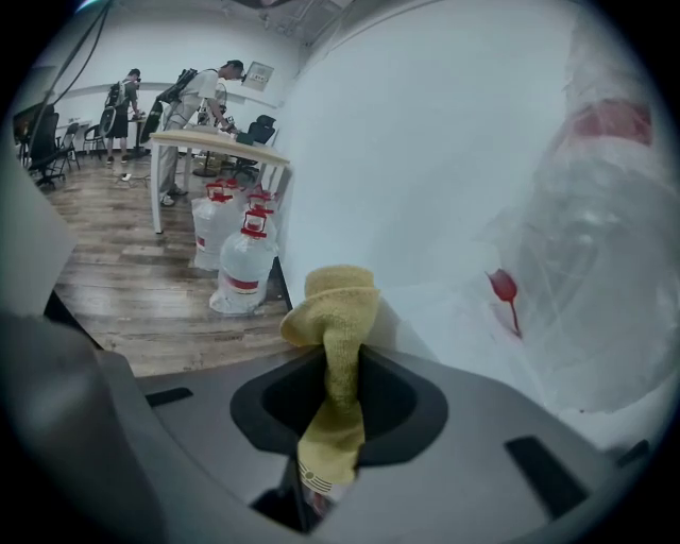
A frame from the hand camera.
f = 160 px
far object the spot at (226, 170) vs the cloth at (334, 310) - the spot at (226, 170)
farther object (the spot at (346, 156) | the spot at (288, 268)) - the spot at (288, 268)
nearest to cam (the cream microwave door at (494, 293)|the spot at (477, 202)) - no cream microwave door in view
